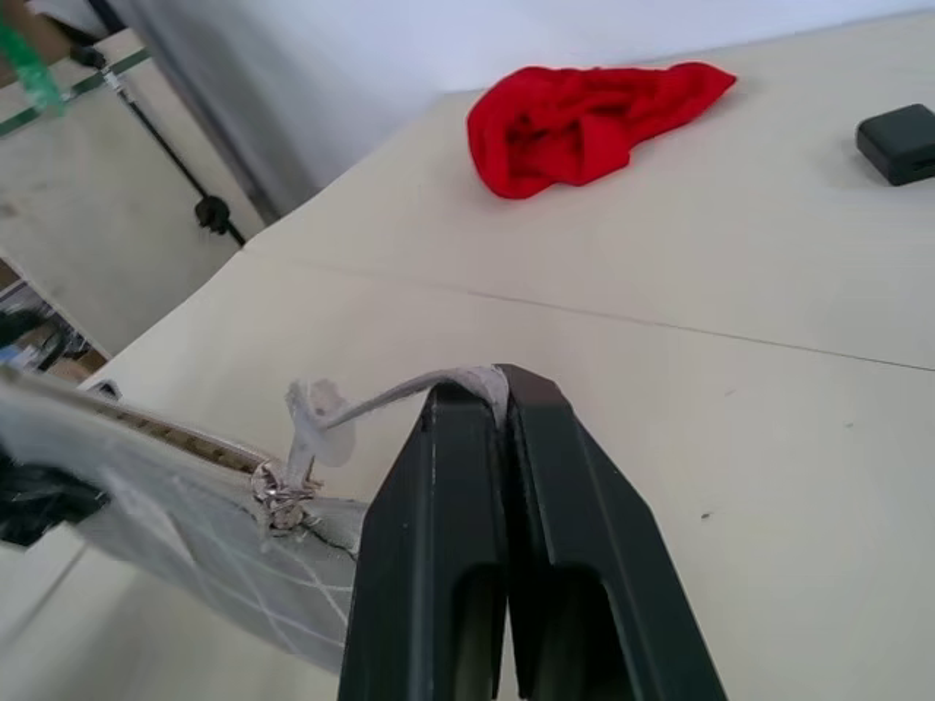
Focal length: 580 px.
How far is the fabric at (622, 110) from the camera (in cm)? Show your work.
Real size ~ 24.1 cm
Edges: (469, 145), (730, 86)
Size in the image = sqrt((730 - 469)**2 + (145 - 86)**2) = 268 px
Depth = focal length * real size / size in the image = 580 * 24.1 / 268 = 52.2 cm
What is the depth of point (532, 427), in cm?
7.2
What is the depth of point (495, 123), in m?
0.54
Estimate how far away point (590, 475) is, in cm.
6.7
